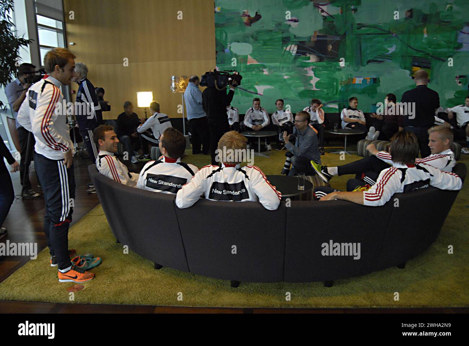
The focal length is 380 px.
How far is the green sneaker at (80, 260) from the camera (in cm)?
304.3
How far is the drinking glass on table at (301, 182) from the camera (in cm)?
375.6
